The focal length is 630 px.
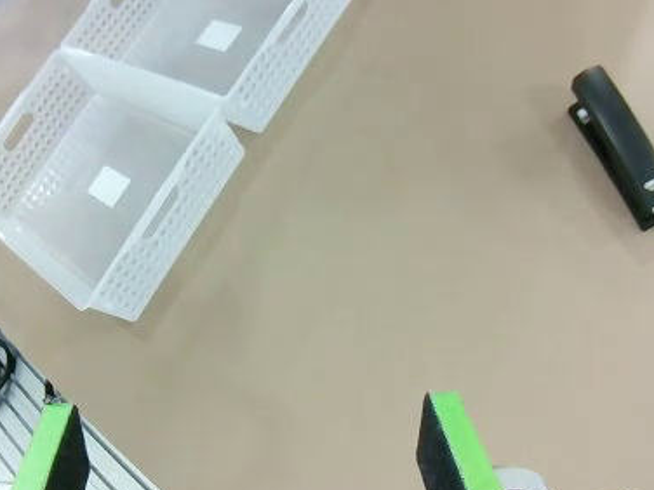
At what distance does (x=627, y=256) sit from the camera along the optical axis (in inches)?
16.78

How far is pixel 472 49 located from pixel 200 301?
13.02 inches

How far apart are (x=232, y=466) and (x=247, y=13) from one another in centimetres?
47.6

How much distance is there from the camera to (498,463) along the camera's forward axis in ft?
1.327

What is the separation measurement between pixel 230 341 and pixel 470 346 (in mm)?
197

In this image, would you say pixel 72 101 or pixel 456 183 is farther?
pixel 72 101

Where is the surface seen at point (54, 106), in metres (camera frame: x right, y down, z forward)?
(-0.319, -0.165, 0.685)

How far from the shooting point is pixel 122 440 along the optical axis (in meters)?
0.513

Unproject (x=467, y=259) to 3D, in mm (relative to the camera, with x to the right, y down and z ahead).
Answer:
(106, 11, 471)

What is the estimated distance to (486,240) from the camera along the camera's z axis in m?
0.471

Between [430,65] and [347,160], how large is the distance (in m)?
0.119

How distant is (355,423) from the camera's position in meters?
0.451

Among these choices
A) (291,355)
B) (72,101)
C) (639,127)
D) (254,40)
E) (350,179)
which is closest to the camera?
(639,127)

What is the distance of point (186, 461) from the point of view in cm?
48.4

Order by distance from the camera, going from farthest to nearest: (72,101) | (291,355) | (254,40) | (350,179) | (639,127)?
(72,101) → (254,40) → (350,179) → (291,355) → (639,127)

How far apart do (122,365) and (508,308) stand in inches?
13.27

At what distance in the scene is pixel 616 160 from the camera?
419 millimetres

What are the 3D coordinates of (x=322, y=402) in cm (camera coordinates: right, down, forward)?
(-0.2, 11.8, 46.7)

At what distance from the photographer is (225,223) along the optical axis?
1.862ft

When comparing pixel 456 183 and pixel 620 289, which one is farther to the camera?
pixel 456 183

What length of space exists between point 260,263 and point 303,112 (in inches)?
6.02

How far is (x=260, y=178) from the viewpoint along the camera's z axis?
1.878 ft

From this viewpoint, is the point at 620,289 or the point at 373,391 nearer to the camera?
the point at 620,289
